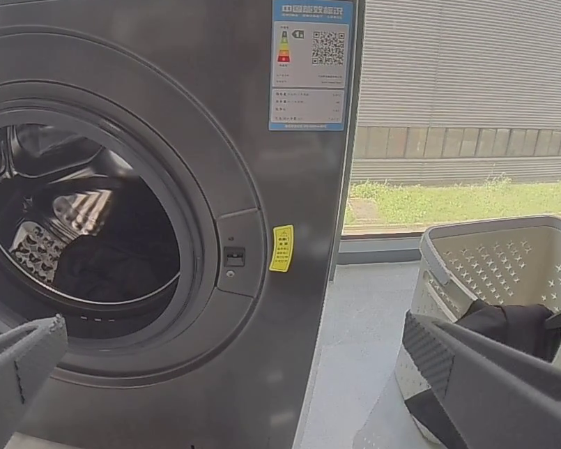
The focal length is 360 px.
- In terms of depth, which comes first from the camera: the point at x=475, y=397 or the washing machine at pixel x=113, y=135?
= point at x=475, y=397
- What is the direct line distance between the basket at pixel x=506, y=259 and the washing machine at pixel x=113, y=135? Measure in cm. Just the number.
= 79.9
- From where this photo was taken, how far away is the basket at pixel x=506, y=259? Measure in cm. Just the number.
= 74.6
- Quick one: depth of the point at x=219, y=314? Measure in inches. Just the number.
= 16.2
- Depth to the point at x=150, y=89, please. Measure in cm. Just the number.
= 27.4
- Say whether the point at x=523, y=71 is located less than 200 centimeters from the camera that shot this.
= Yes.
